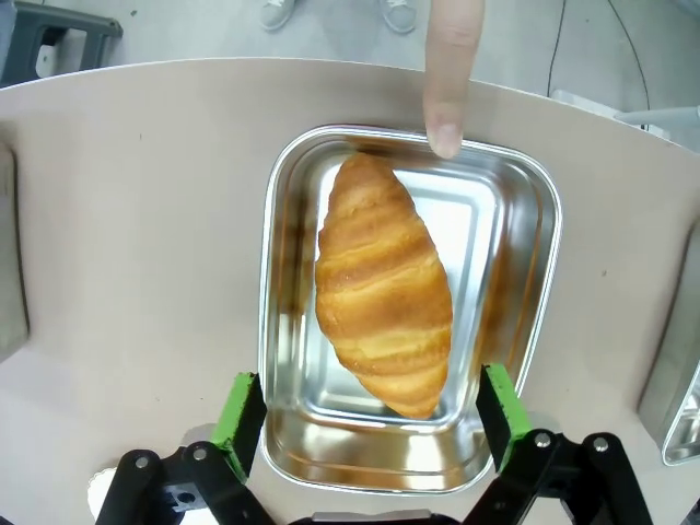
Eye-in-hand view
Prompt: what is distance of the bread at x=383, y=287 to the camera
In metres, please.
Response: It's roughly 0.168 metres from the lens.

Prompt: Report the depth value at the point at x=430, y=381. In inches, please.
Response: The camera is 7.1 inches from the point at x=430, y=381.

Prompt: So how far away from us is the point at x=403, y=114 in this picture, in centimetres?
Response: 19.0 centimetres.

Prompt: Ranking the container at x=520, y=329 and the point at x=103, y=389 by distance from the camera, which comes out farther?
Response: The point at x=103, y=389 lies farther out.

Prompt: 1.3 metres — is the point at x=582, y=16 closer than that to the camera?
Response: yes

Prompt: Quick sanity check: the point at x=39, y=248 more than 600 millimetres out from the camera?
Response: no

